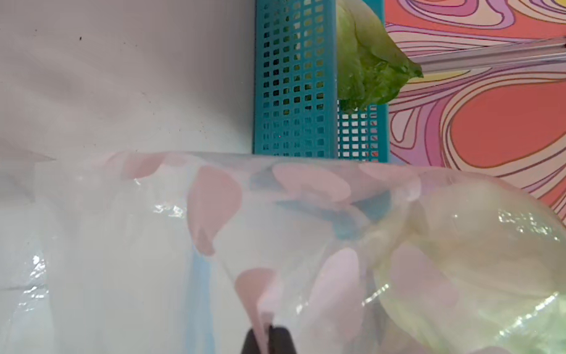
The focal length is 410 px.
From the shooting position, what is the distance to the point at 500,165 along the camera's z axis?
85.9 cm

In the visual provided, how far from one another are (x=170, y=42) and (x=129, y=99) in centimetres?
6.8

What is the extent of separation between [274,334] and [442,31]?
0.867m

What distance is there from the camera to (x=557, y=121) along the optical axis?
2.724 ft

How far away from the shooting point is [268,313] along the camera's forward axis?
0.111 metres

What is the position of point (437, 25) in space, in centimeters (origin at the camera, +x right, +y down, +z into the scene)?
(30.5, -28.6, 80.9)

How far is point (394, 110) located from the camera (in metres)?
0.965

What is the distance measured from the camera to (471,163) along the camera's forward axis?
88.2cm

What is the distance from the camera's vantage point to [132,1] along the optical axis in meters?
0.288

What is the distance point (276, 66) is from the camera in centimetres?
43.5

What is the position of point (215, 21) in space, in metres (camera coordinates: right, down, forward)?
(-0.067, -0.145, 0.391)

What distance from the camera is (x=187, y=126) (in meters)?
0.348

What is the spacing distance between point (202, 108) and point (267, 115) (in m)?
0.092

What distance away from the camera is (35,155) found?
0.224 metres

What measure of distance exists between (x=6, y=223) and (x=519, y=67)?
945mm

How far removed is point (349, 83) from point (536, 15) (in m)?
0.522

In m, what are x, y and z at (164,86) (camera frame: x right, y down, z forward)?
(-0.096, -0.070, 0.323)
